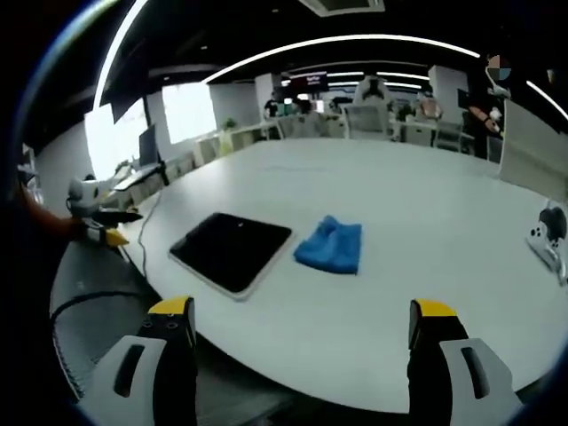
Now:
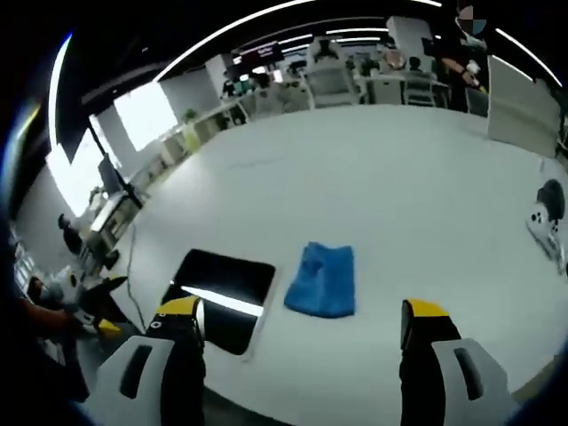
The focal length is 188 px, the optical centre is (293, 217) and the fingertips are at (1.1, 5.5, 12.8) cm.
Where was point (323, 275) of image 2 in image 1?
[334, 239]
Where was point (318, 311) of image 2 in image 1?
[325, 262]
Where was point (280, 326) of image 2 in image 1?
[286, 273]
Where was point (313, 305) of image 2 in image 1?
[321, 257]
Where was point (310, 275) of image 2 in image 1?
[322, 237]
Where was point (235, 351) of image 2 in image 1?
[233, 288]
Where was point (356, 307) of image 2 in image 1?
[360, 269]
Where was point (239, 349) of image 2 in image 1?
[238, 287]
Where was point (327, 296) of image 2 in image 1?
[335, 254]
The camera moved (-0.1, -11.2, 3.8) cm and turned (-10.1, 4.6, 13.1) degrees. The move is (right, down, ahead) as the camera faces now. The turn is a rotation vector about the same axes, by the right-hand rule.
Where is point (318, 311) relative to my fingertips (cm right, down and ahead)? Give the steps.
Same point in image 1: (325, 262)
Lens distortion: too large to triangulate
Depth by eye ≈ 22.2 cm
Right of the camera ≈ 3.2 cm
Down from the camera ≈ 12.3 cm
Offset = (right, down, depth) − fingertips = (3.2, 12.3, 22.2) − (1.1, 5.5, 12.8) = (2.1, 6.8, 9.4) cm
Would closing now pinch that exact spot? no
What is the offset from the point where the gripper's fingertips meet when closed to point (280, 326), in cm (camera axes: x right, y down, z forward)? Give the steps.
Same point in image 1: (286, 273)
Lens distortion: too large to triangulate
Depth by eye ≈ 22.9 cm
Right of the camera ≈ -1.8 cm
Down from the camera ≈ 15.1 cm
Offset = (right, down, depth) − fingertips = (-1.8, 15.1, 22.9) − (1.1, 5.5, 12.8) = (-2.9, 9.6, 10.1) cm
Would closing now pinch that exact spot? no
